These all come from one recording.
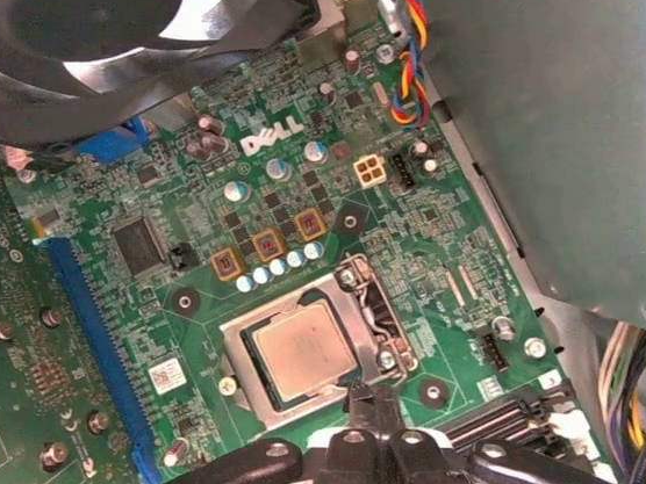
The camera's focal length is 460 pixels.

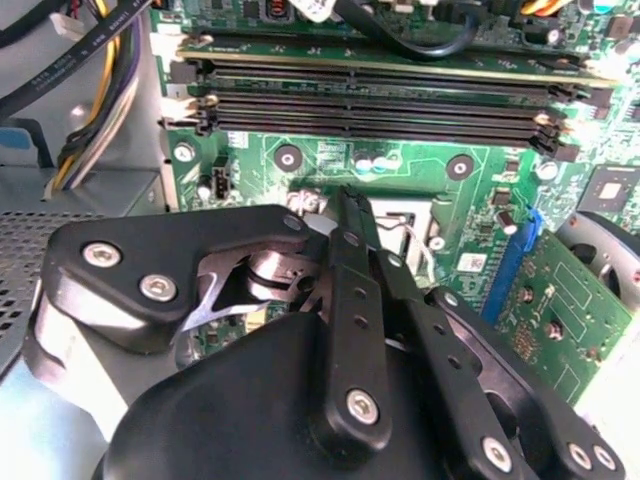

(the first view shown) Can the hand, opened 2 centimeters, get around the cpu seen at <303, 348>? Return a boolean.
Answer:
False
